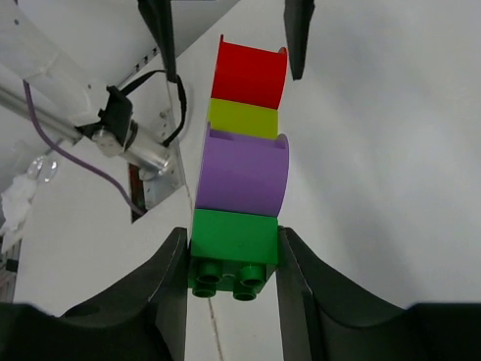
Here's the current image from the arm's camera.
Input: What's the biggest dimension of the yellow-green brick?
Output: It's 3.1 centimeters long.
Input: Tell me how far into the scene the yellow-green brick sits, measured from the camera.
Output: 17.0 centimeters from the camera.
